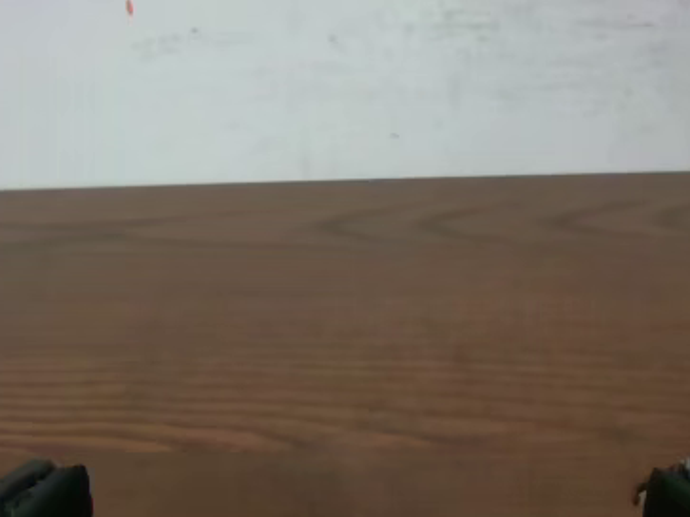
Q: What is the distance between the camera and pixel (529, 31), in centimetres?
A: In camera coordinates, pixel (529, 31) has a depth of 54.7 centimetres.
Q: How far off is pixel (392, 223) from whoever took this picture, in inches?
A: Seen from the camera, pixel (392, 223) lies at a depth of 21.0 inches.
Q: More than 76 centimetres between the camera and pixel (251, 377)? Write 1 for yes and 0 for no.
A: 0
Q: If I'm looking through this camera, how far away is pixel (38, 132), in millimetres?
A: The distance from the camera to pixel (38, 132) is 613 millimetres.
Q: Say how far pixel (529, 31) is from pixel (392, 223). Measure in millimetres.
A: Between pixel (529, 31) and pixel (392, 223), the distance is 211 millimetres.
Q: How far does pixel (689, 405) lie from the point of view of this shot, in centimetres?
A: Pixel (689, 405) lies at roughly 32.8 centimetres from the camera.
